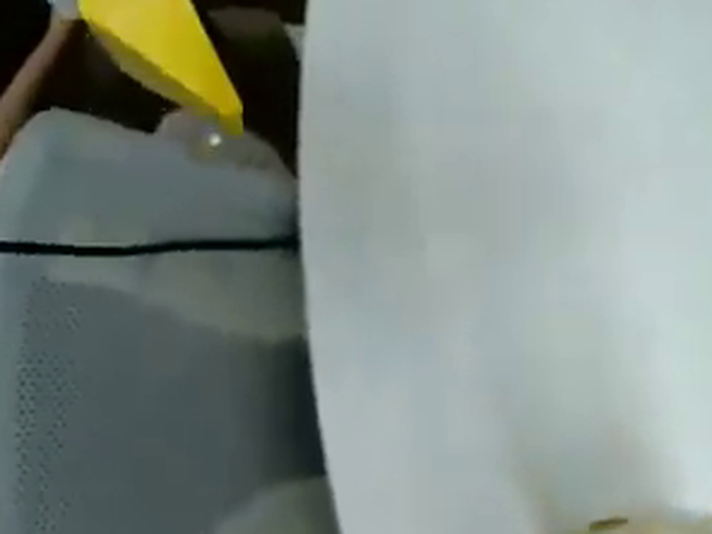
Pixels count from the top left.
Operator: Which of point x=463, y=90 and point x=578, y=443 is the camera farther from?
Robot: Point x=463, y=90.
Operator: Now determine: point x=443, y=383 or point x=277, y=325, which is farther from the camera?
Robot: Point x=277, y=325.
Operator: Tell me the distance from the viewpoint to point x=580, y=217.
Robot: ~8.9 inches.
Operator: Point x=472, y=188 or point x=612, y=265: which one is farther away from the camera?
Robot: Point x=472, y=188.
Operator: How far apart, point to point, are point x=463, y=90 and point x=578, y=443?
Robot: ~8.1 inches.
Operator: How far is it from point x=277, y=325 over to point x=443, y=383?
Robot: ~4.2 inches.
